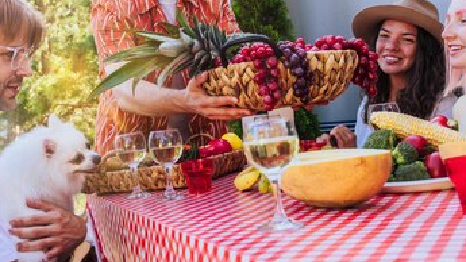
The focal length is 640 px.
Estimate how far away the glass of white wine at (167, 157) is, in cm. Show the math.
Opposite edges: (168, 128), (168, 199)
True size ≈ 23.5 cm
Size in pixels = 199 − 128 = 71 px
Distance = focal length × true size ÷ size in pixels = 640 × 23.5 ÷ 71 = 211.8 cm
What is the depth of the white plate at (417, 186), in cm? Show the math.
Opposite edges: (382, 189), (452, 183)
True size ≈ 17.0 cm
Size in pixels = √((452 − 382)² + (189 − 183)²) = 70 px
Distance = focal length × true size ÷ size in pixels = 640 × 17.0 ÷ 70 = 155.4 cm
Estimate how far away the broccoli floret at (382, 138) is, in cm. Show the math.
Opposite edges: (366, 139), (398, 141)
True size ≈ 8.7 cm
Size in pixels = √((398 − 366)² + (141 − 139)²) = 32 px
Distance = focal length × true size ÷ size in pixels = 640 × 8.7 ÷ 32 = 174.0 cm
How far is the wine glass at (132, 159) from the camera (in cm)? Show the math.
Opposite edges: (130, 132), (130, 197)
True size ≈ 23.2 cm
Size in pixels = 197 − 132 = 65 px
Distance = focal length × true size ÷ size in pixels = 640 × 23.2 ÷ 65 = 228.4 cm
